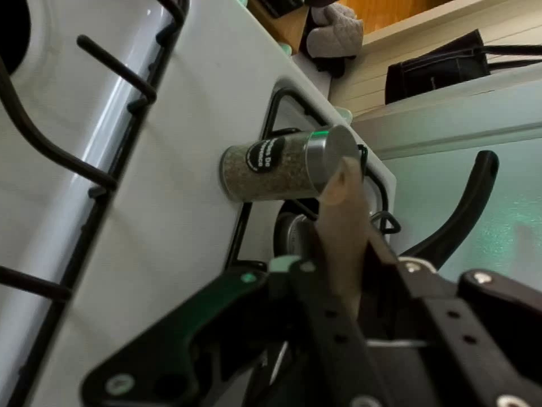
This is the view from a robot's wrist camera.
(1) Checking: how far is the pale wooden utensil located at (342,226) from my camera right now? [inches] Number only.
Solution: 5.8
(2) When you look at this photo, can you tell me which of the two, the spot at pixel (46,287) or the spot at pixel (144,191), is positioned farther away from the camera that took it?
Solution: spot at pixel (144,191)
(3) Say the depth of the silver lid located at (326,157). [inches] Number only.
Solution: 9.5
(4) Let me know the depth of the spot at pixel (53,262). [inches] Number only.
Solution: 8.5
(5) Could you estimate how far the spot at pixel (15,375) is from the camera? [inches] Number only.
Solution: 7.7
